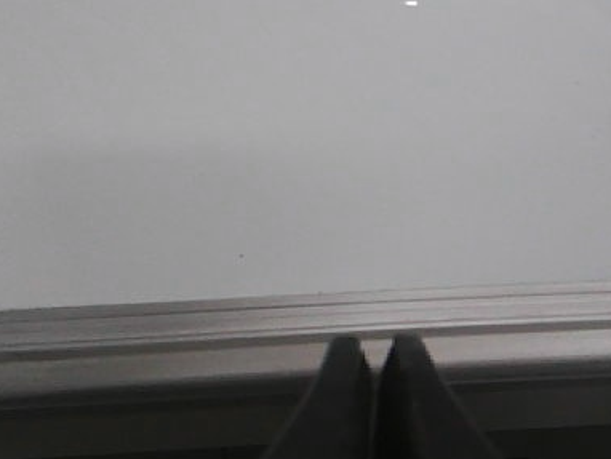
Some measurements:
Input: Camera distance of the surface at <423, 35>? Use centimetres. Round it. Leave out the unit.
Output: 20
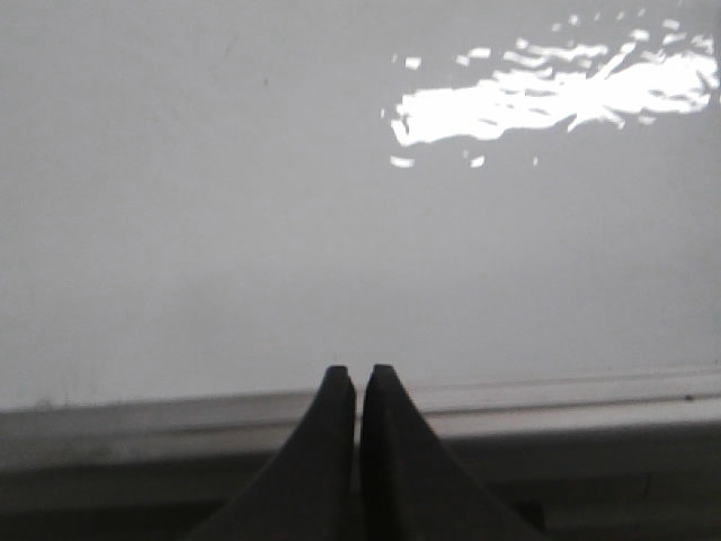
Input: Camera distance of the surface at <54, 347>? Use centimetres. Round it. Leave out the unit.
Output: 21
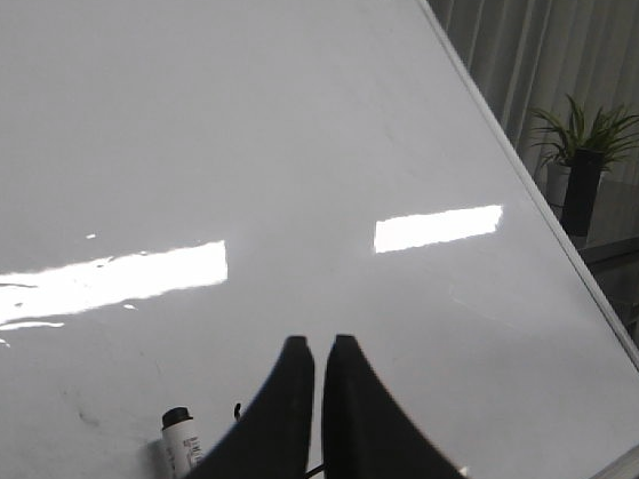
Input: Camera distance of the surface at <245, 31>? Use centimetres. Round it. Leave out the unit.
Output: 50
